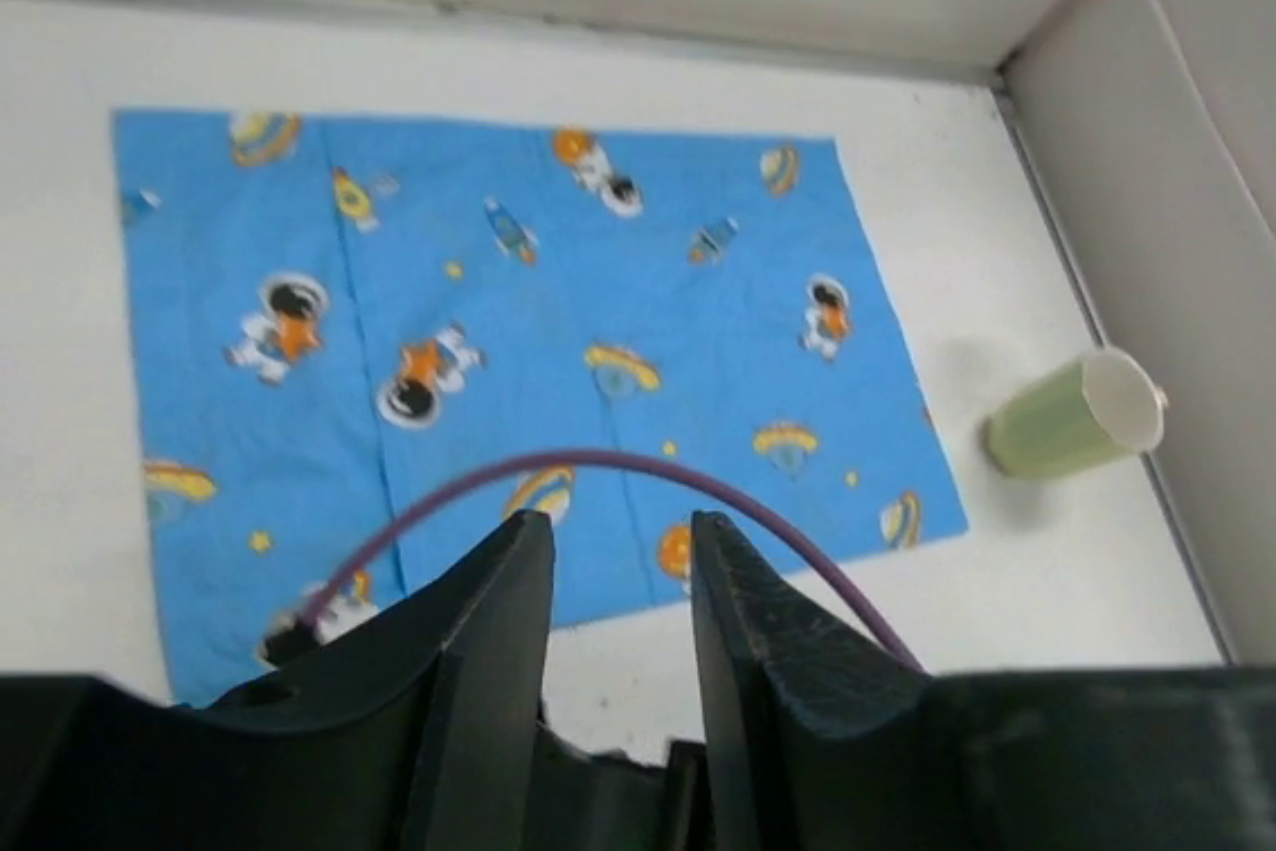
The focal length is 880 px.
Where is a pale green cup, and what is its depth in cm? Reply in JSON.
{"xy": [1097, 413], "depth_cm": 64.1}
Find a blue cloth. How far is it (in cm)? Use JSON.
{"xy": [385, 305], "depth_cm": 56.1}
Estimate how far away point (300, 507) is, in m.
0.499
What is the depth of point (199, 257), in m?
0.522
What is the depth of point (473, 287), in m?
0.589
